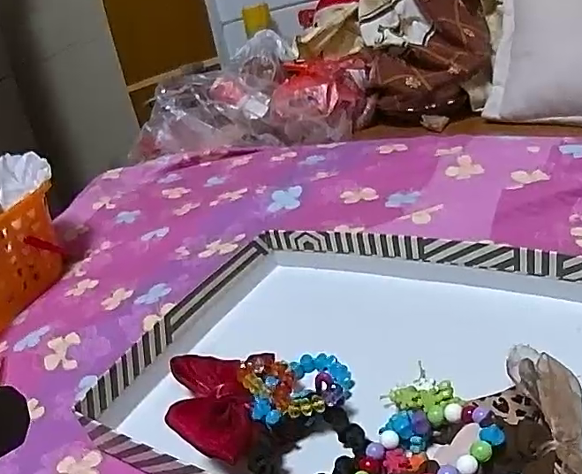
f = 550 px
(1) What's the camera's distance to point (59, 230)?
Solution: ~29.7 in
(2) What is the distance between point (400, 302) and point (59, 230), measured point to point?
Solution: ~22.3 in
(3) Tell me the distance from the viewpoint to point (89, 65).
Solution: ~61.1 in
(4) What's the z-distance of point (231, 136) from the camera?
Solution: ~37.3 in
